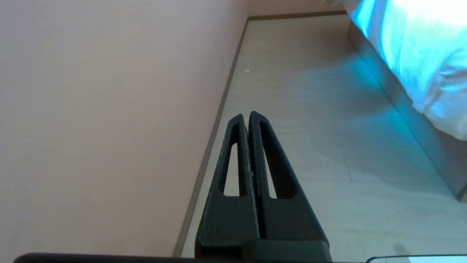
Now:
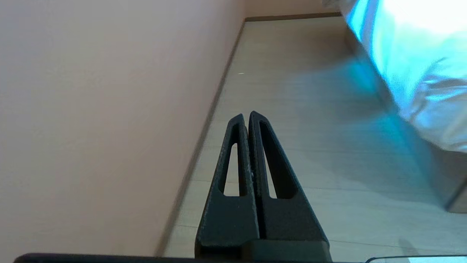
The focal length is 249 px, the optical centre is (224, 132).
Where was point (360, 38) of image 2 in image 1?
[366, 34]
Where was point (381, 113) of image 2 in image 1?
[388, 108]
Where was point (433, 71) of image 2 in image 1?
[449, 63]
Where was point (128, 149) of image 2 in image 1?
[153, 141]
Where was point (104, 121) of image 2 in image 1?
[134, 112]
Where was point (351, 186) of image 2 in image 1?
[363, 178]
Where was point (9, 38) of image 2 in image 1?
[59, 28]
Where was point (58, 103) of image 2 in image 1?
[97, 92]
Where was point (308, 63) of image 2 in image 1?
[312, 60]
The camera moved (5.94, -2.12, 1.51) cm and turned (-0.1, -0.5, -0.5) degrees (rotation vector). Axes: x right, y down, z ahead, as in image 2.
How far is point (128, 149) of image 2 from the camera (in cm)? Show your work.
Match in image 1: (153, 141)
Lens distortion: small
Without the rotation = (153, 141) rotated by (0.1, 0.5, 0.5) degrees = (155, 140)
Shift in x = 155 − 128 = 27 px
Pixels from centre = 155 − 224 = -69 px
Depth = (focal length × move right − pixels from centre × move ahead) / shift = (249 × 5.94 − (-69) × 1.51) / 27 = (1479.06 − (-104.19)) / 27 = 1583.25 / 27 = 58.6 cm
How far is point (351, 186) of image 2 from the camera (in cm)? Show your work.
Match in image 1: (363, 178)
Lens distortion: small
Without the rotation = (363, 178) rotated by (0.1, 0.5, 0.5) degrees = (365, 179)
Shift in x = 365 − 351 = 14 px
Pixels from centre = 365 − 224 = 141 px
Depth = (focal length × move right − pixels from centre × move ahead) / shift = (249 × 5.94 − 141 × 1.51) / 14 = (1479.06 − 212.91) / 14 = 1266.15 / 14 = 90.4 cm
